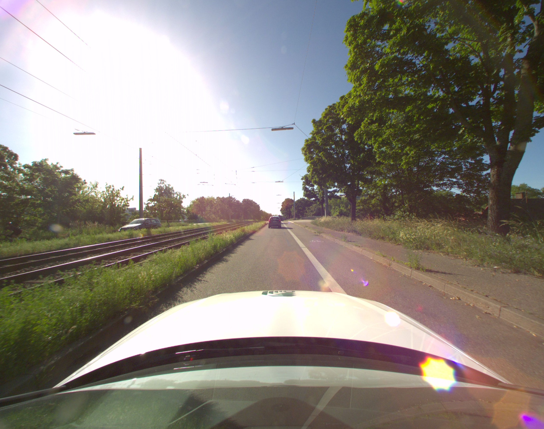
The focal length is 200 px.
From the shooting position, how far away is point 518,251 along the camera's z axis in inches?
185

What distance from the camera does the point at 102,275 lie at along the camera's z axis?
12.7 feet

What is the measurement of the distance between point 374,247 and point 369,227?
3.15m

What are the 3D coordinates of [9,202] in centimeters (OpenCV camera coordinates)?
(-2415, -94, 1846)

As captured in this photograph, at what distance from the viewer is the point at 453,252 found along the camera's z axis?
627 centimetres

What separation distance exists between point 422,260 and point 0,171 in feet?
87.5

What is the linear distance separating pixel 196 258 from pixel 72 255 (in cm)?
713

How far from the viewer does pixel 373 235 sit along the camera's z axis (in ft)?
35.7

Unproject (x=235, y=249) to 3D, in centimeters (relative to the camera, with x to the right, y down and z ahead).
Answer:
(-190, 167, 958)

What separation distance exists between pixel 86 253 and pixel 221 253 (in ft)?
17.7

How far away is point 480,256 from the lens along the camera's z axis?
17.3 ft

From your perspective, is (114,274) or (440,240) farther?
(440,240)

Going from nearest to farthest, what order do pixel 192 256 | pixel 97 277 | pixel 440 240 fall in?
pixel 97 277
pixel 192 256
pixel 440 240

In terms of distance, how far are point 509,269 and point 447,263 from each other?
1.09 metres

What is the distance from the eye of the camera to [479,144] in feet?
20.2

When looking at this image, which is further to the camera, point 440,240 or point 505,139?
point 440,240

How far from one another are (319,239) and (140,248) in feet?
31.7

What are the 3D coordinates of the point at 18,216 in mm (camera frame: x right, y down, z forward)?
(-26956, 362, 21358)

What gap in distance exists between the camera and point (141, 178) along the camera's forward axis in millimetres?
27545

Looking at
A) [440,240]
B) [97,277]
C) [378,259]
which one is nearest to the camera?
[97,277]

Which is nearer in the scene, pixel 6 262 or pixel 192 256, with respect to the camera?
pixel 192 256

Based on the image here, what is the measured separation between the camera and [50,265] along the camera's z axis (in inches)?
243

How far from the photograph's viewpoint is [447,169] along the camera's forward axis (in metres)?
14.0
